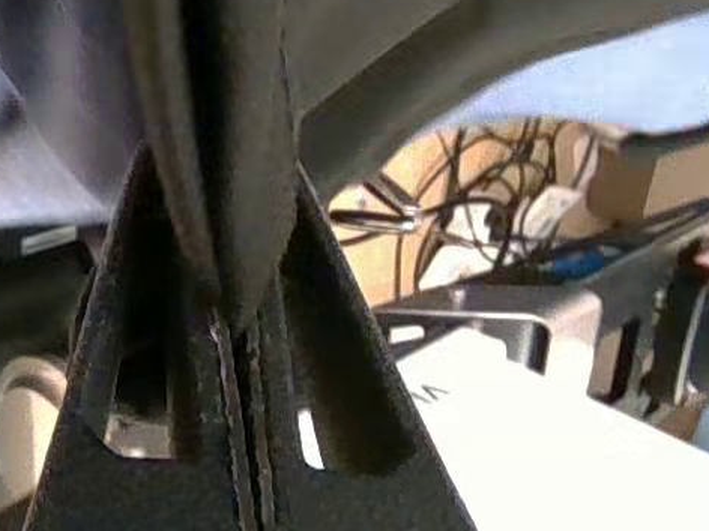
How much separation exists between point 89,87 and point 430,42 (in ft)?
0.398

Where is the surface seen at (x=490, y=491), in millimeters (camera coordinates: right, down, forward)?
(48, 84, 393)

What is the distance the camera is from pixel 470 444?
41.8 cm

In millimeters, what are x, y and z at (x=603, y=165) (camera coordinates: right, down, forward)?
(362, -155, 1594)

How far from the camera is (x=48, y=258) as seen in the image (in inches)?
23.32

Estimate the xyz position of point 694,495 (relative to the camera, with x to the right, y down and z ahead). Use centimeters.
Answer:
(12.1, 8.4, 40.5)

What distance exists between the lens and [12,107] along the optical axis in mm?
161

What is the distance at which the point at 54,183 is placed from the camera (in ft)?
0.581

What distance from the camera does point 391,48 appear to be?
0.781ft

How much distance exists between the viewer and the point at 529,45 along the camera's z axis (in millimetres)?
265

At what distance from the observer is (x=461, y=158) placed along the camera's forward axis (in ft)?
4.296

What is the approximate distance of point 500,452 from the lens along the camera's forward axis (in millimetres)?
417

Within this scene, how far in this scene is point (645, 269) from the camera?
61.3 cm
